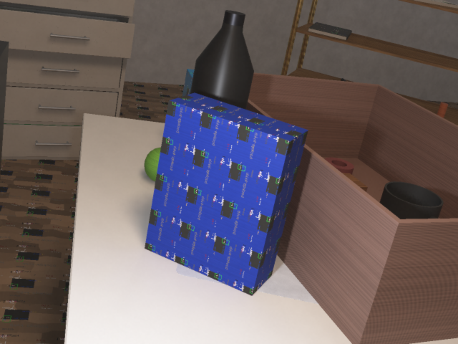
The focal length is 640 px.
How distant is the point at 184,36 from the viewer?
4.06 meters

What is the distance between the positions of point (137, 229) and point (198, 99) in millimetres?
221

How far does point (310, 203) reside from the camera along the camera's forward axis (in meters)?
0.85

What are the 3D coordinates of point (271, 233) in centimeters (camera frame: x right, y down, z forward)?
(5.3, 7.7, 80.1)

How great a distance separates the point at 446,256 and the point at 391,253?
83 millimetres

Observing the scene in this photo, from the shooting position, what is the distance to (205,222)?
2.689ft

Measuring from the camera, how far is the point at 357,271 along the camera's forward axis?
0.76 metres

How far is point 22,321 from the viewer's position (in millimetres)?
1685

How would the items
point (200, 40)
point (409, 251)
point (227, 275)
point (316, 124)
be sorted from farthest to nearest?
point (200, 40)
point (316, 124)
point (227, 275)
point (409, 251)

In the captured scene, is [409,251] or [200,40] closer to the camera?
[409,251]

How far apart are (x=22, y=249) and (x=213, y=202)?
4.486 feet

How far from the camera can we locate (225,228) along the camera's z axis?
2.652 ft

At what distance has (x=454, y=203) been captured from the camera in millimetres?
1147

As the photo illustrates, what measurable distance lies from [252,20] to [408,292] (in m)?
3.66

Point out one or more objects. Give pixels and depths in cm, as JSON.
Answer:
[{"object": "box", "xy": [223, 190], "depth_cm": 79.5}]

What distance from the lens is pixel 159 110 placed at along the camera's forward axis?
3.60 metres

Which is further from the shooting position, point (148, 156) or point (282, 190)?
point (148, 156)

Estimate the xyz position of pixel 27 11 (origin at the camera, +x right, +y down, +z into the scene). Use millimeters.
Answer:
(-783, -624, 2484)
